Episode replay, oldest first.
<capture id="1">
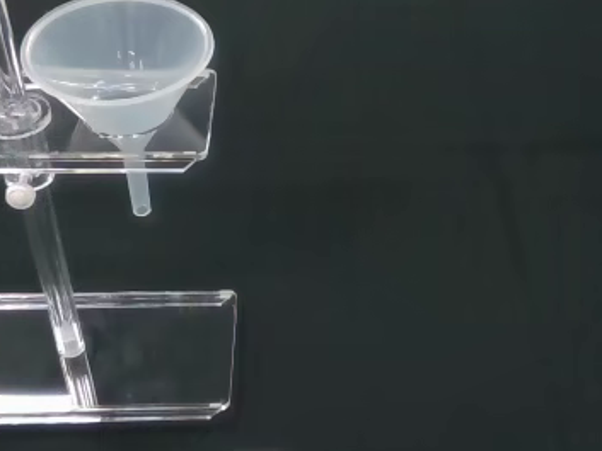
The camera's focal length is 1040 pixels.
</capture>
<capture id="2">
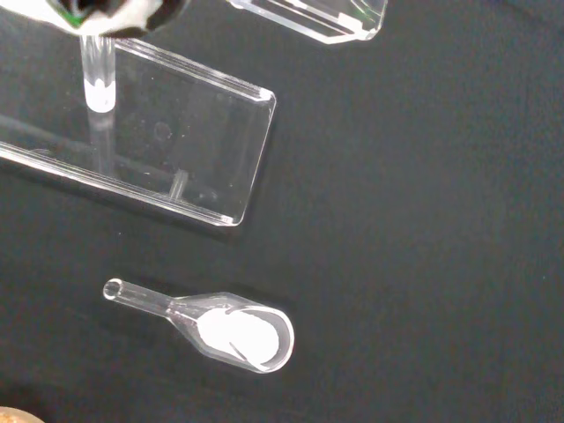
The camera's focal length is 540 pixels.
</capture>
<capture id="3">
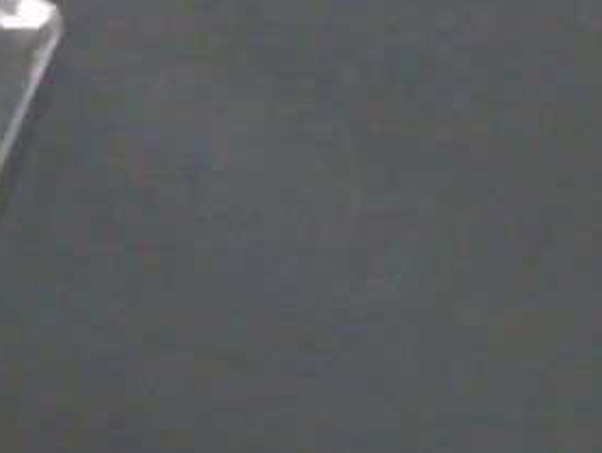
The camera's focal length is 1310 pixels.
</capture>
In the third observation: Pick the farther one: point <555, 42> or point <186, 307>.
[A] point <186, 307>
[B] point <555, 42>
B
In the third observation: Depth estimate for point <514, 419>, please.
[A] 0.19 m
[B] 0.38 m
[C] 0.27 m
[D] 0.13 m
B
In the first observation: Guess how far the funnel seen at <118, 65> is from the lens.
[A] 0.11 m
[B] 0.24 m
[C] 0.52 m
C
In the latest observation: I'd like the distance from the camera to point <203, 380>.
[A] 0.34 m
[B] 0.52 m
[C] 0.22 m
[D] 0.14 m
A
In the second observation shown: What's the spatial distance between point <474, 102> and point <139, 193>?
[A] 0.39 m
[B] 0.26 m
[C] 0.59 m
B
